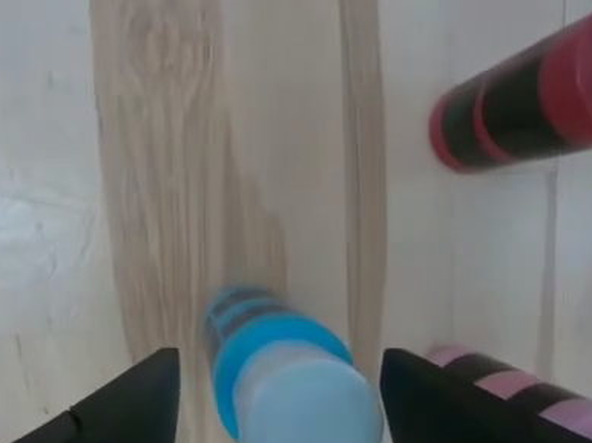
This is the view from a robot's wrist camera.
The dark red bottle located at <549, 91> is the target. How far do I shift sideways and vertically to align? Roughly is fine. Spell it out.
Sixty-eight millimetres to the right, then fifty-seven millimetres up
Tell me how much farther the gripper must advance to line up with the dark red bottle located at <549, 91>. Roughly is fine. Spell it out.
Thirty-nine millimetres
How far apart are the jaw tips and the blue bottle located at <279, 399>? Roughly is fine. Spell it out.
Twenty millimetres
